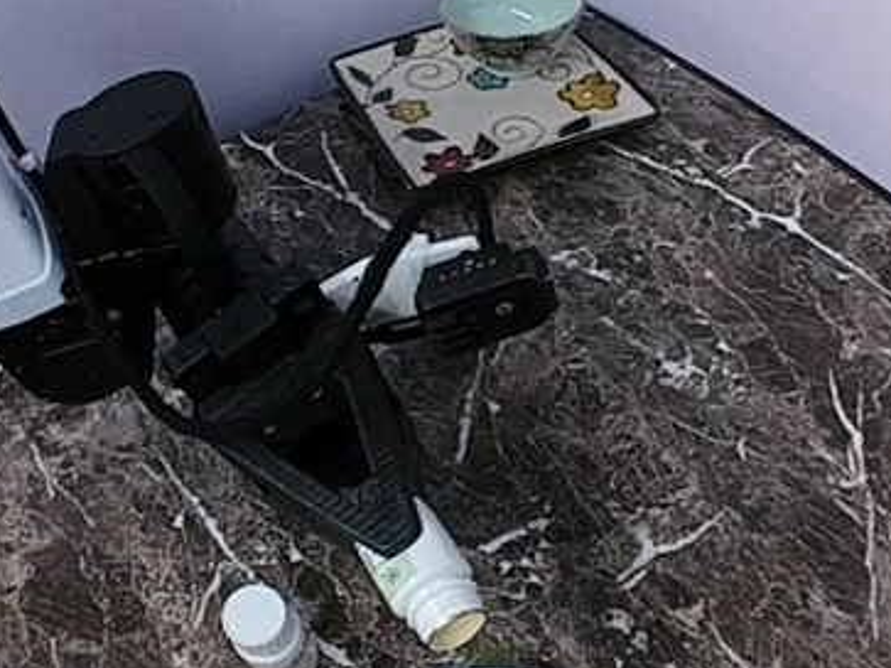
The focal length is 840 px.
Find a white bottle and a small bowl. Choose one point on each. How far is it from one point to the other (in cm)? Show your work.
White bottle: at (428, 585), depth ≈ 25.8 cm
Small bowl: at (509, 18), depth ≈ 67.4 cm
Offset across the image ≈ 34.4 cm
Depth offset = 67.4 - 25.8 = 41.6 cm
Total distance = sqrt(offset across the image^2 + depth offset^2) = sqrt(34.4^2 + 41.6^2) = 54.0 cm
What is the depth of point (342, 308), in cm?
32.5
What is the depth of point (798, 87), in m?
0.63
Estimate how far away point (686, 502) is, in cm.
43.0
